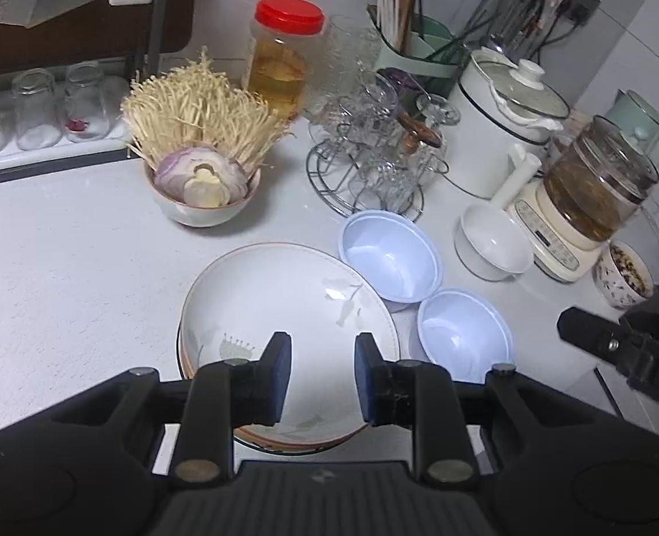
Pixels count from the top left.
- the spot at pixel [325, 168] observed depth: 560 mm
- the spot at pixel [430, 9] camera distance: 629 mm
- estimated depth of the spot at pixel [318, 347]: 395 mm
